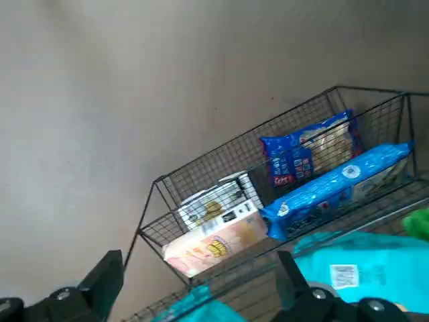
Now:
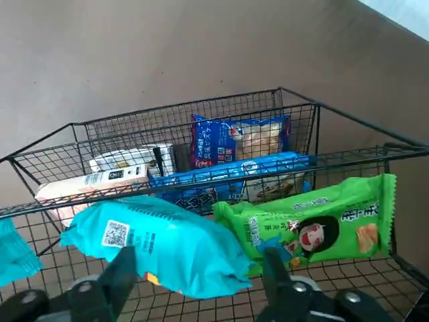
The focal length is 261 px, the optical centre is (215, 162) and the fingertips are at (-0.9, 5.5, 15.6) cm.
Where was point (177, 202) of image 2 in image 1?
[292, 225]
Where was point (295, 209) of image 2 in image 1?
out of view
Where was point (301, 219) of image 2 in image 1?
out of view
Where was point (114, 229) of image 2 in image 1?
[342, 272]
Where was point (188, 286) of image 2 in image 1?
out of view
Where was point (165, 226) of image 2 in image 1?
[387, 255]
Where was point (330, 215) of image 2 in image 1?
out of view
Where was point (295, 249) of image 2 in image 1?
out of view
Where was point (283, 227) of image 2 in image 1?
out of view
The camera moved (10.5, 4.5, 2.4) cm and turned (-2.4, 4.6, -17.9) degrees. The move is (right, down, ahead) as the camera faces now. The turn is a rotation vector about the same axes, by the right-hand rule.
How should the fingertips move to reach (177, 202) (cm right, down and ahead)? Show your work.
Same point in image 1: (292, 225)
Lens distortion: small
Corrected for the turn = (292, 225) rotated by (2.4, -4.6, 17.9) degrees = (249, 230)
Parallax in x = 249 - 177 = 72 px
Pixels from centre = 249 - 215 = 34 px
Depth = (focal length * move right - pixels from centre * move ahead) / parallax = (261 * 10.5 - 34 * 2.4) / 72 = (2740.5 - 81.6) / 72 = 2658.9 / 72 = 36.9 cm
Right of the camera ~ -5.3 cm
Down from the camera ~ 5.8 cm
From the fingertips = (right, down, depth) - fingertips = (-5.3, 5.8, 36.9) - (-0.9, 5.5, 15.6) = (-4.4, 0.3, 21.3) cm
Between the fingers? no
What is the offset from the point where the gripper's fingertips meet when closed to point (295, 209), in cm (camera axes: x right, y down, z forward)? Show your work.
Same point in image 1: out of view, so can't triangulate
Estimated depth ~ 17.1 cm
Right of the camera = (x - centre x) * depth / focal length = (295 - 215) * 17.1 / 261 = 5.2 cm
Down from the camera = (y - centre y) * depth / focal length = (209 - 162) * 17.1 / 261 = 3.1 cm
From the fingertips = (right, down, depth) - fingertips = (5.2, 3.1, 17.1) - (-0.9, 5.5, 15.6) = (6.1, -2.4, 1.5) cm
Between the fingers? no
